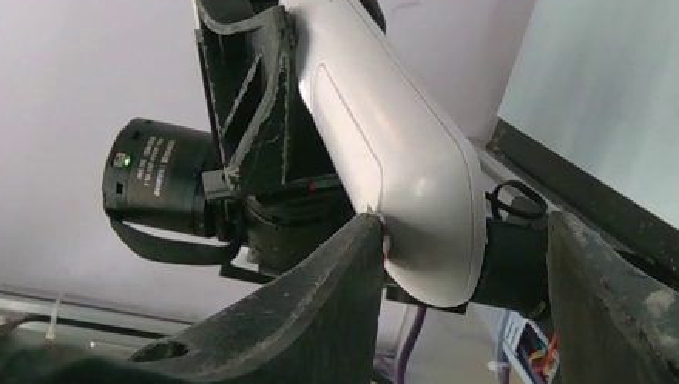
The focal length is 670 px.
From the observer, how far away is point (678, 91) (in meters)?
0.382

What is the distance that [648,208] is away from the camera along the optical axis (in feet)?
1.264

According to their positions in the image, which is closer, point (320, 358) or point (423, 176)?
point (320, 358)

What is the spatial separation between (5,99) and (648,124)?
60.3 centimetres

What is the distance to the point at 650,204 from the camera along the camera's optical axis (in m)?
0.386

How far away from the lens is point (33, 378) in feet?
0.129

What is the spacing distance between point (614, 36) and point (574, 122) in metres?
0.076

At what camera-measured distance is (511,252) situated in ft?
1.455

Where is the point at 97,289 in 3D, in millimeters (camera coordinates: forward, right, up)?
(767, -248, -101)

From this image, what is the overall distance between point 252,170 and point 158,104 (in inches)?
19.74

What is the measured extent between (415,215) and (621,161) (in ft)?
1.113

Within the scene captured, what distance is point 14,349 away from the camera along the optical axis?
39 millimetres

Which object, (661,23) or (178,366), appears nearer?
(178,366)

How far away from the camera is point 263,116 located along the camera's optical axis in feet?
0.745

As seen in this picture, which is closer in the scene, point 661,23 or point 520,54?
point 661,23

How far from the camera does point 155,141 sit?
0.363 metres

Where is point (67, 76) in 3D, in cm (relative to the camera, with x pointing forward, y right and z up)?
(70.8, -26.2, 11.6)

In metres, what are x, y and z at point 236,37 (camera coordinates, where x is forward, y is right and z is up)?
(0.274, -0.039, 0.062)

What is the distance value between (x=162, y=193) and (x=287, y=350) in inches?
11.34

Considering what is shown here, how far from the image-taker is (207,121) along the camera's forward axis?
0.728 m

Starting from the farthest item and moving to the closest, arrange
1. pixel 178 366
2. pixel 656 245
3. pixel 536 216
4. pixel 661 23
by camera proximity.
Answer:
pixel 536 216 > pixel 661 23 > pixel 656 245 > pixel 178 366

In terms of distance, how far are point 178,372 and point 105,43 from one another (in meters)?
0.688

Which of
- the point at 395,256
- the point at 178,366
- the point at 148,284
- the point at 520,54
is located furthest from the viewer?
the point at 148,284
